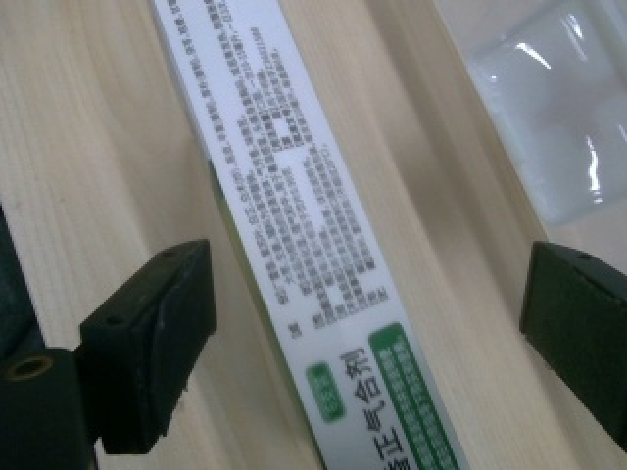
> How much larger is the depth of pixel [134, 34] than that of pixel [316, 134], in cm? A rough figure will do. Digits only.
10
